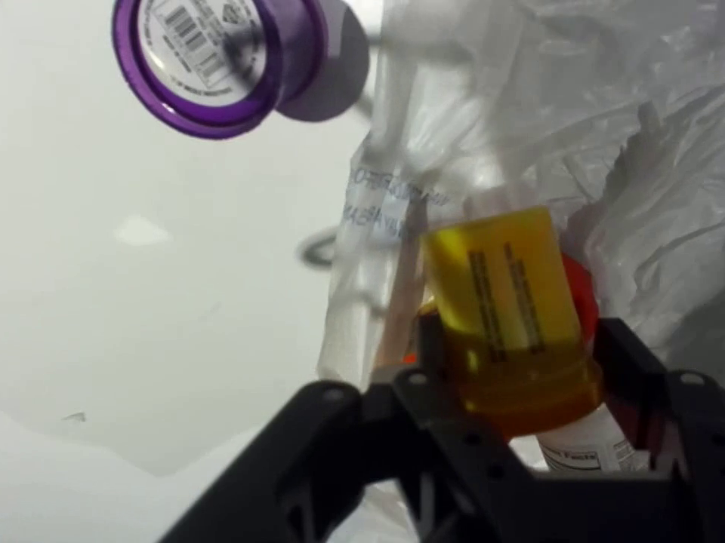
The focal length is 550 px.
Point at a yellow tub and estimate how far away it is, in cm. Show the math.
Pixel: (513, 302)
Endpoints: (474, 220), (537, 432)
Apparent size = √((537 − 474)² + (432 − 220)²) = 221 px
Real size ≈ 6.0 cm
Depth = focal length × real size ÷ apparent size = 550 × 6.0 ÷ 221 = 14.9 cm
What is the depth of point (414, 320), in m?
0.19
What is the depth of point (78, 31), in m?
0.20
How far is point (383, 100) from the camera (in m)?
0.19
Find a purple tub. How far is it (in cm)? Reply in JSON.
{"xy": [198, 52], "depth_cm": 14.9}
